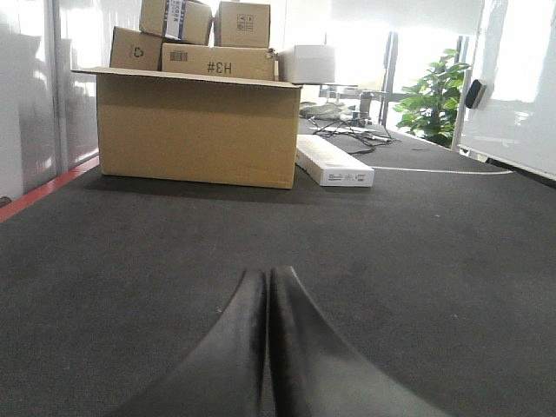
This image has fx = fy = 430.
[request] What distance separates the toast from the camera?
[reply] I can't see the toast here.
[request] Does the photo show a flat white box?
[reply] yes
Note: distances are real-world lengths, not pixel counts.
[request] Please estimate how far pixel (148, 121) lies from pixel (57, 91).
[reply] 9.8 inches
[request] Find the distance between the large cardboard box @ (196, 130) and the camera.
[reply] 37.8 inches
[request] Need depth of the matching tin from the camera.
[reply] No matching tin in view, so I can't say.
